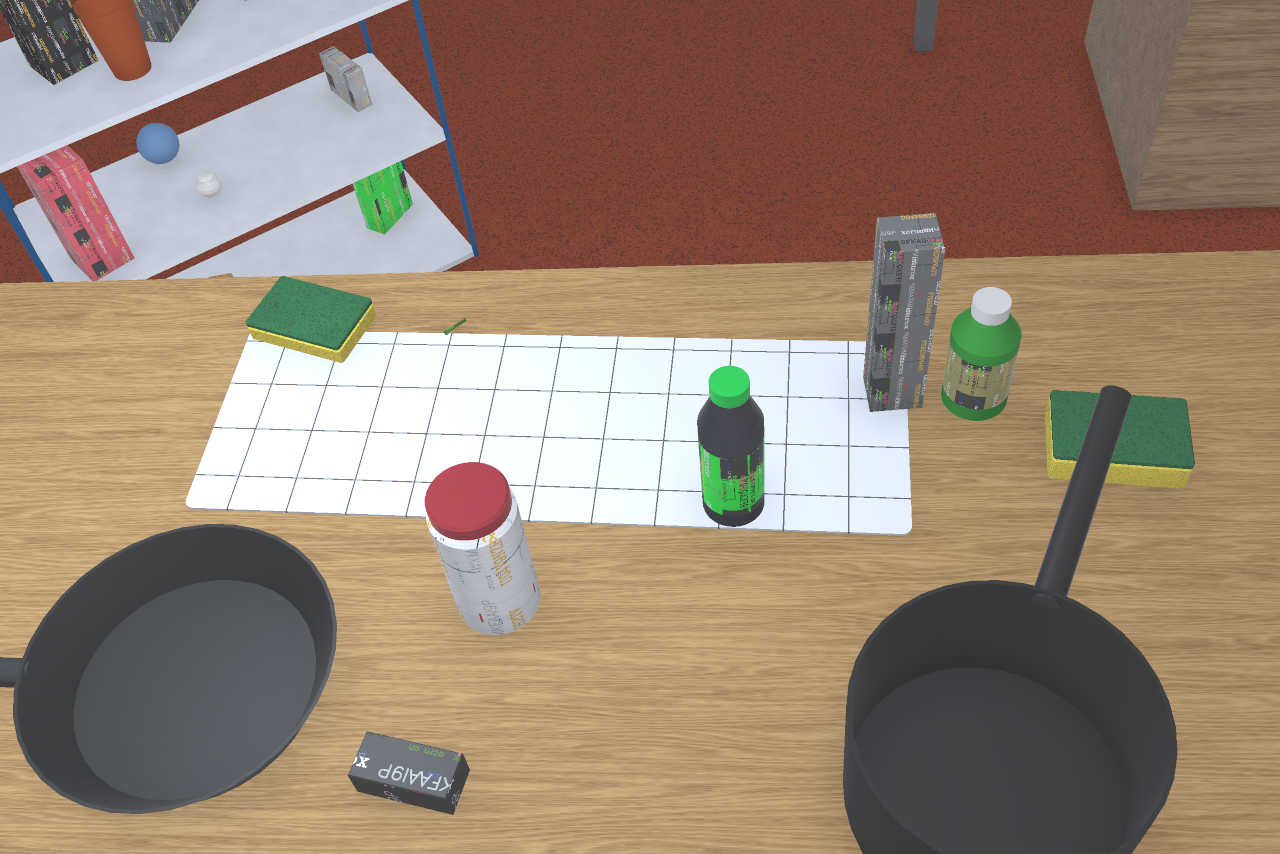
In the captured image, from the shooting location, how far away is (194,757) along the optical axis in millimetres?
955

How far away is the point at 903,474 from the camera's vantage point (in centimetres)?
106.6

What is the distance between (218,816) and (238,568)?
203 mm

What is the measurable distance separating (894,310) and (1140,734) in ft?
1.177

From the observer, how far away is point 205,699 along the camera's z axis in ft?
3.230

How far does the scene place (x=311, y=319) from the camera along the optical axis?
1198 mm

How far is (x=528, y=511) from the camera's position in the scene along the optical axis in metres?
1.073

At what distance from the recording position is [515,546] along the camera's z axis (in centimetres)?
93.2

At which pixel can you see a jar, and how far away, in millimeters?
(482, 547), 905 millimeters

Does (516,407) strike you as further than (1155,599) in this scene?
Yes

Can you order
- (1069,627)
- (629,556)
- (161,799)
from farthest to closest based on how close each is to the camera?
(629,556)
(161,799)
(1069,627)

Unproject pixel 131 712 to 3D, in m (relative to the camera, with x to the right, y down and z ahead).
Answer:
(-0.385, 0.216, 0.982)

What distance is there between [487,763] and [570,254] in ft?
4.865

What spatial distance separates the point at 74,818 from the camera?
36.88 inches

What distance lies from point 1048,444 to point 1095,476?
16.9cm

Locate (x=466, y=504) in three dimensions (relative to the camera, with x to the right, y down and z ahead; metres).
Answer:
(-0.121, 0.054, 0.903)

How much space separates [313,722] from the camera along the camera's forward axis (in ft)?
3.182

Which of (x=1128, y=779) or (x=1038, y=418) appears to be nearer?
(x=1128, y=779)
